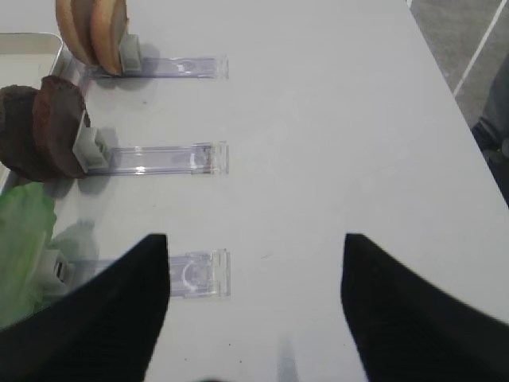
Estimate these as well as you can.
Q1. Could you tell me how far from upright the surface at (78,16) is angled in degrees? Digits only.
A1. 32

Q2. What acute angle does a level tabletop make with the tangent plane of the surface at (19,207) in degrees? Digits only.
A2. 90

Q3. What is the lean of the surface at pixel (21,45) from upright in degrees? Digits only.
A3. 21

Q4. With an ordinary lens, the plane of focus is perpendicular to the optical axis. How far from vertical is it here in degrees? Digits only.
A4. 55

